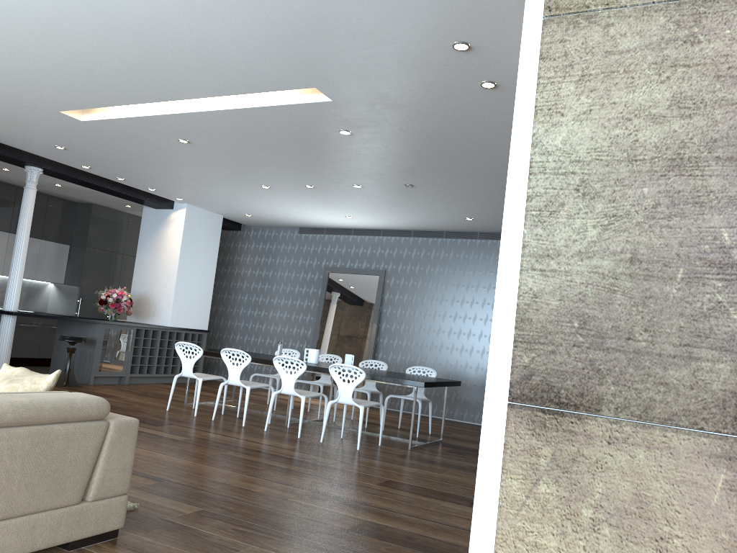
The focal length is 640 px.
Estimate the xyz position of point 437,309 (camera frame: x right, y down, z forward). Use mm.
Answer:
(1111, 529, 10318)

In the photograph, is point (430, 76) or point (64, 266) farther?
point (64, 266)

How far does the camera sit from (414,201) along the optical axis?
337 inches

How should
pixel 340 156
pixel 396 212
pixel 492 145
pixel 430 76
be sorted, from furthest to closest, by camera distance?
pixel 396 212 → pixel 340 156 → pixel 492 145 → pixel 430 76

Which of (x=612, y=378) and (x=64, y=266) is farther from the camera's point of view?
(x=64, y=266)

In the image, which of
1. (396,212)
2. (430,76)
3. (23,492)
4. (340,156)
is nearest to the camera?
(23,492)

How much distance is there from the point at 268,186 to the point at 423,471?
14.9 ft

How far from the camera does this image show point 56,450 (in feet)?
9.22

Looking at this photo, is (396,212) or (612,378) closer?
(612,378)

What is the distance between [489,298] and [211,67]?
248 inches

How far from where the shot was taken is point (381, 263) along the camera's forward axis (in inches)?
429

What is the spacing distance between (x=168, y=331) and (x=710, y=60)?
1000cm

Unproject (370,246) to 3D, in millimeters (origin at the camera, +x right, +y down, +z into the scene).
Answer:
(31, -516, 11027)

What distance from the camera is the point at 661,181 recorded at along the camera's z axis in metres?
1.49

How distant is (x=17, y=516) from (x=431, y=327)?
8044 mm

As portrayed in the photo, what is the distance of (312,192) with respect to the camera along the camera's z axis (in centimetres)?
871

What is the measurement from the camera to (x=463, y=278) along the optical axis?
10194 millimetres

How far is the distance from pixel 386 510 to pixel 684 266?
3.28 meters

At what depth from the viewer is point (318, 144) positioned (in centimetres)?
644

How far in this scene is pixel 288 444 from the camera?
20.5 feet

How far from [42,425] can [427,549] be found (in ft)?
6.86

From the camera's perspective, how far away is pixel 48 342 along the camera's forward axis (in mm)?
11016

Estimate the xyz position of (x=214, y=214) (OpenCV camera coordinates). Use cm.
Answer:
(-271, -108, 1125)
